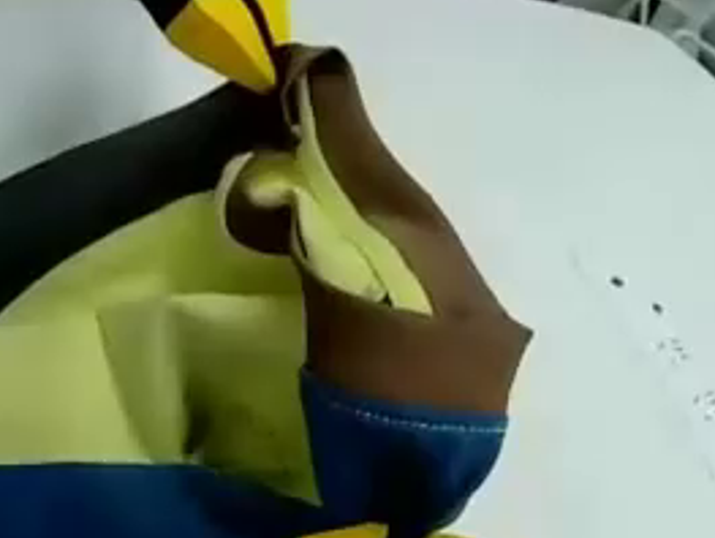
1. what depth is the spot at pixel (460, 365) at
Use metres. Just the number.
0.117
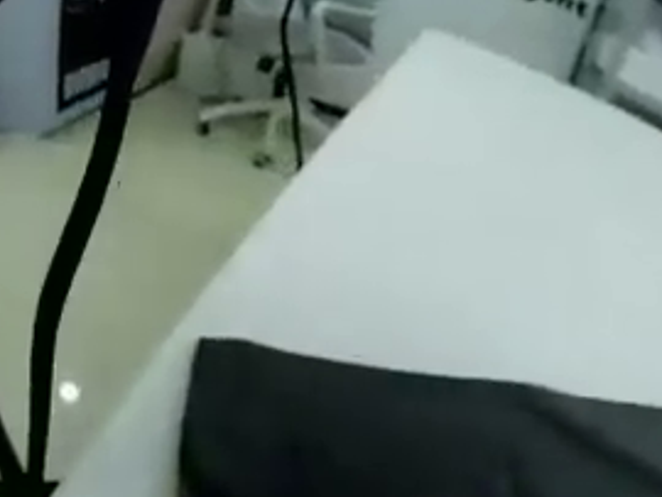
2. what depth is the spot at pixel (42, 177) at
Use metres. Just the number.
1.538
